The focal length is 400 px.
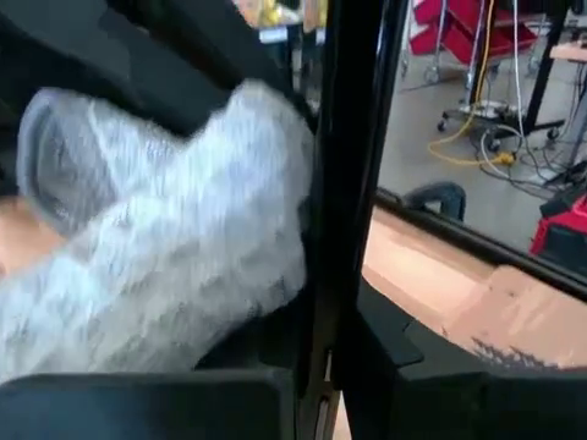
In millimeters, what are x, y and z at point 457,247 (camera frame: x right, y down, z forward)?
(174, 29, 431)

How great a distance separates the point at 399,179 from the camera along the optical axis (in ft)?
7.713

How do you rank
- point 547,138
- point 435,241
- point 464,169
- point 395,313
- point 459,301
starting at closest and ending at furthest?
point 395,313 < point 459,301 < point 435,241 < point 464,169 < point 547,138

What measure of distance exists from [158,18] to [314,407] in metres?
0.105

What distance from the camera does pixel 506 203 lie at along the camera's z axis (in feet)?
6.863

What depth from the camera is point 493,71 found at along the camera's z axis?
3028mm

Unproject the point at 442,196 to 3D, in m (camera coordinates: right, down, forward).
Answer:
(0.174, -0.028, 0.476)

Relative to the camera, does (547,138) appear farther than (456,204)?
Yes

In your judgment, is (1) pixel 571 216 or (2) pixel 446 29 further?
(2) pixel 446 29

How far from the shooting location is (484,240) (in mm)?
424

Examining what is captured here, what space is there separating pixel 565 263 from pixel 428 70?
2.978m

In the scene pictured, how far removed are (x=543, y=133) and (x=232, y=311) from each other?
325.8cm

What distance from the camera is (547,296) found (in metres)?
0.345

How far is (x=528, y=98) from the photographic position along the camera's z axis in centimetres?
285.3

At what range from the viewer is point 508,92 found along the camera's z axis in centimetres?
310.4

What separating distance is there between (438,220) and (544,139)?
9.164ft

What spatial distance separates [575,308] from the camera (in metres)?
0.333

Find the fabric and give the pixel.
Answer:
[138, 269]
